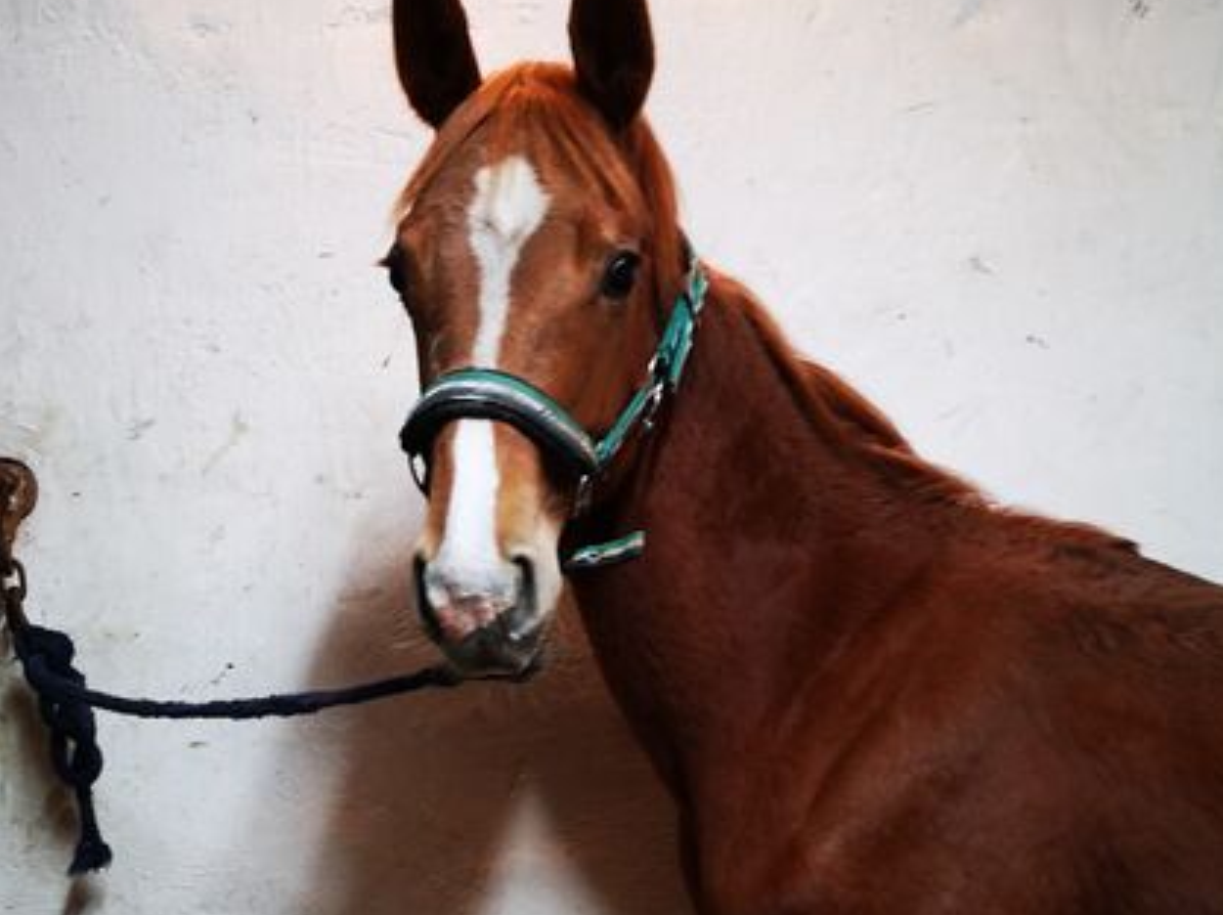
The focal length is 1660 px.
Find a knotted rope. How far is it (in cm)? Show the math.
Pixel: (89, 702)
Edge pixels: (7, 620), (453, 684)
Size in pixels = sqrt((453 - 7)^2 + (684 - 620)^2) = 451 px
Physical size ≈ 45.6 cm
Depth = focal length * physical size / size in pixels = 1660 * 45.6 / 451 = 167.8 cm
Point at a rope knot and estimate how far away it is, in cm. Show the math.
Pixel: (68, 731)
Edge pixels: (42, 626), (98, 869)
Size in pixels = sqrt((98 - 42)^2 + (869 - 626)^2) = 249 px
Physical size ≈ 25.2 cm
Depth = focal length * physical size / size in pixels = 1660 * 25.2 / 249 = 168.0 cm
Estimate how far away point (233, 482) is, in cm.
172.1
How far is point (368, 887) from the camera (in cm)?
170.8
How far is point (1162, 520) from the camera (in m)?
1.711
